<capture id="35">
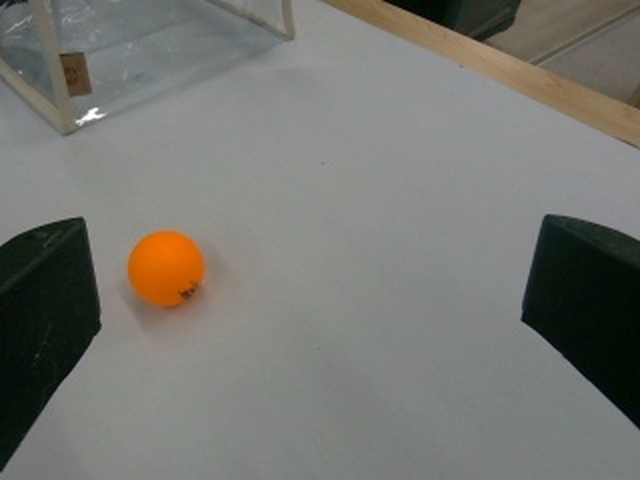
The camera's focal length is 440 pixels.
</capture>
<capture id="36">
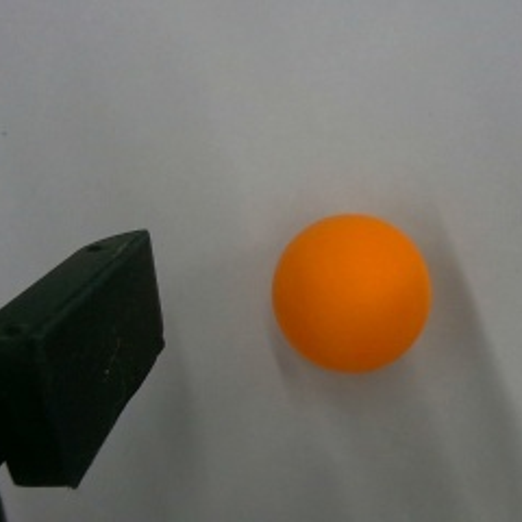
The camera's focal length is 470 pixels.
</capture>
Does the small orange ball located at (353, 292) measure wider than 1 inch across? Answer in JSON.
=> {"value": true}
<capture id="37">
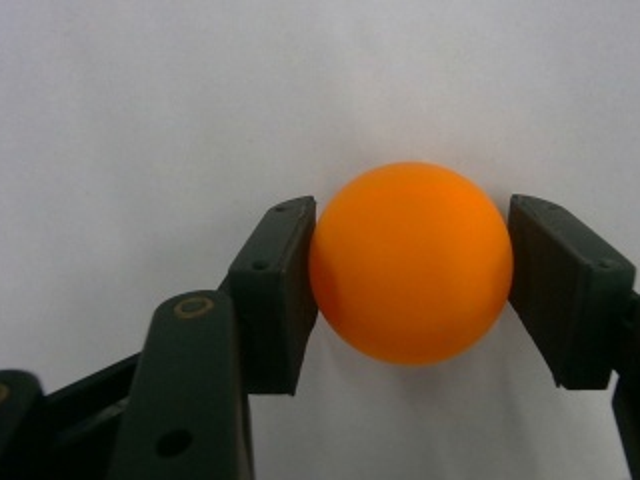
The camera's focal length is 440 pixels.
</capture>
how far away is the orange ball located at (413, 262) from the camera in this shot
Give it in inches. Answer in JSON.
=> {"value_in": 2.9}
